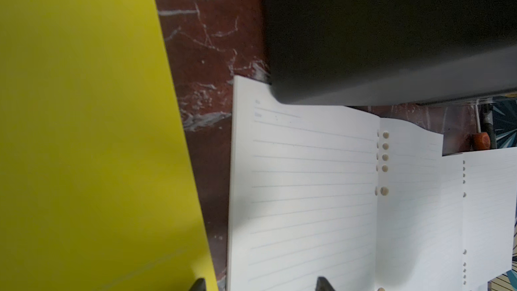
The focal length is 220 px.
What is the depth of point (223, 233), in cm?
11.6
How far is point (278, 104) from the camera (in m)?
0.13
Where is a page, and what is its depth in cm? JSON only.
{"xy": [489, 167], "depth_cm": 36.4}
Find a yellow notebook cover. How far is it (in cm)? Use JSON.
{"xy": [76, 254], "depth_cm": 7.9}
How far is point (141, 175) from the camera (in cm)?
9.2
